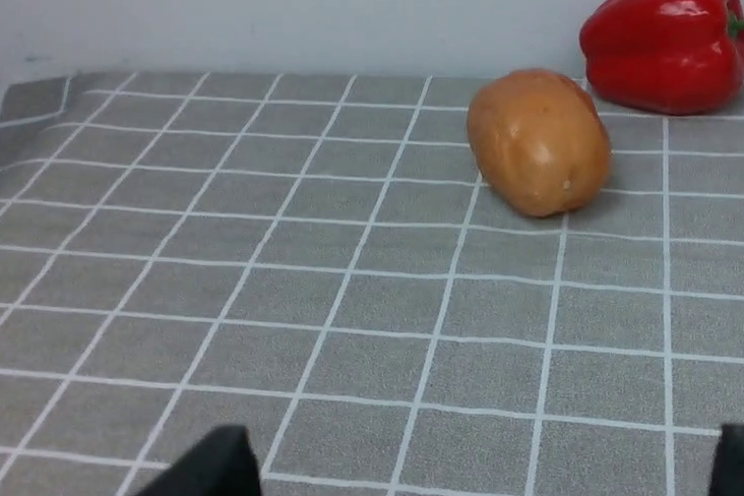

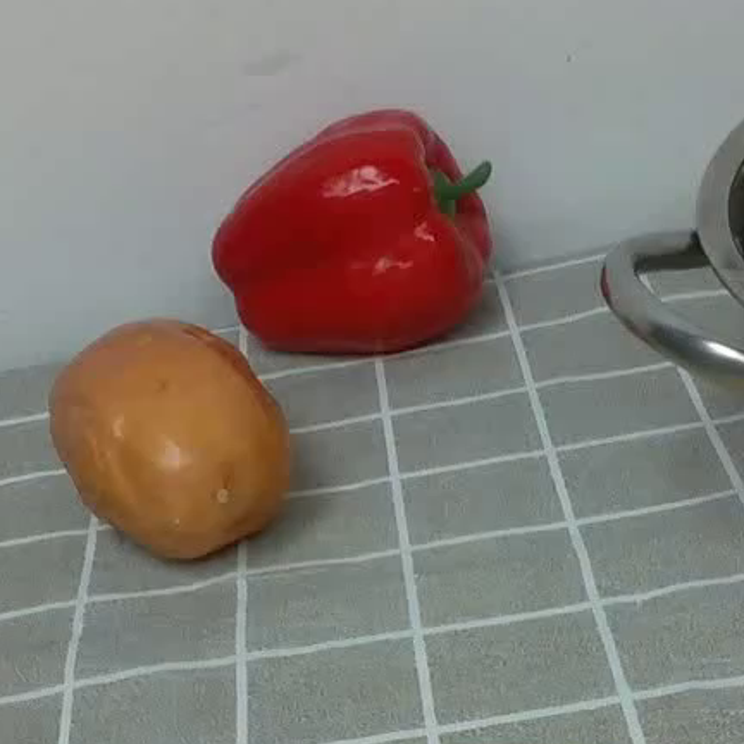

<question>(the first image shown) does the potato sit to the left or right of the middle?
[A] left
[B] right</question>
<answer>[B]</answer>
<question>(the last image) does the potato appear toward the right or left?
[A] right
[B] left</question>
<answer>[B]</answer>
